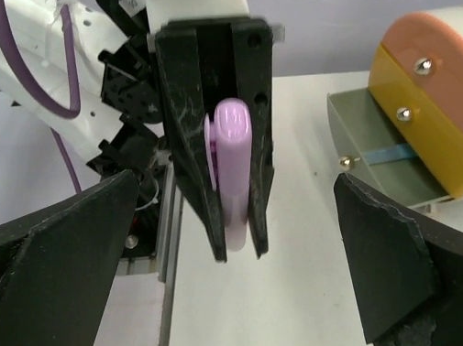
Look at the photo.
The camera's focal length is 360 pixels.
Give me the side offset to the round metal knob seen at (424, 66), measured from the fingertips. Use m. right by 0.200
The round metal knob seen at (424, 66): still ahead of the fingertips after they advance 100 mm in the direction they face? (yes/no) yes
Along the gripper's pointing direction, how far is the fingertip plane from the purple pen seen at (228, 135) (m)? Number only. 0.007
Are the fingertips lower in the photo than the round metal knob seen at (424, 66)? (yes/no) yes
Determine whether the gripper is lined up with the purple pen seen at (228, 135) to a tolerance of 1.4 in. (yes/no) yes
